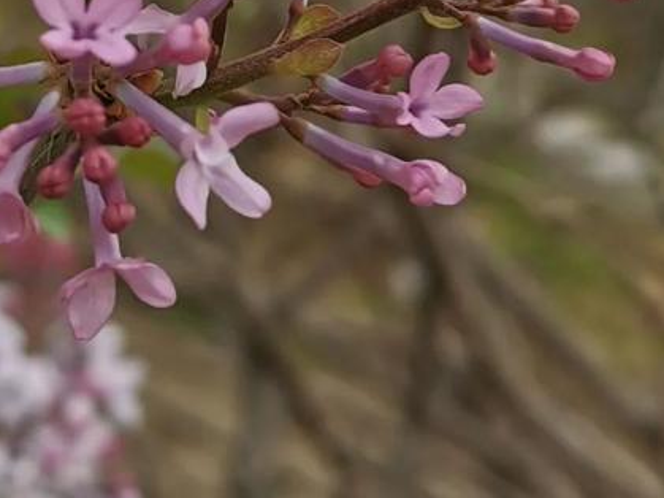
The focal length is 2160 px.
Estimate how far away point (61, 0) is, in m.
0.235
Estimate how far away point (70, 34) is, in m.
0.235
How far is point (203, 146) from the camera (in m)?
0.243
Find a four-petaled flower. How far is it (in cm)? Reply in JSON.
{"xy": [412, 102], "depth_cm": 25.1}
